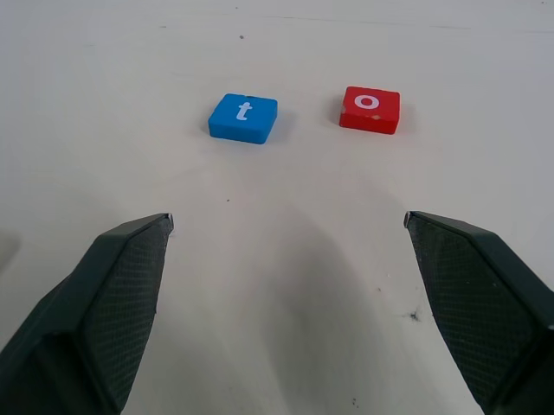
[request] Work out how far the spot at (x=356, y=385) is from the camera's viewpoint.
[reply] Around 0.101 m
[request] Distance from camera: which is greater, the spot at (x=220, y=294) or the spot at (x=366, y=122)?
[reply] The spot at (x=366, y=122)
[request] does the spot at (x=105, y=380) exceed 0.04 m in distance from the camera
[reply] Yes
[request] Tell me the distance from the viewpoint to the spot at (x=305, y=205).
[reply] Around 0.149 m
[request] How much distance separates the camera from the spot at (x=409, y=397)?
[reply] Around 0.098 m
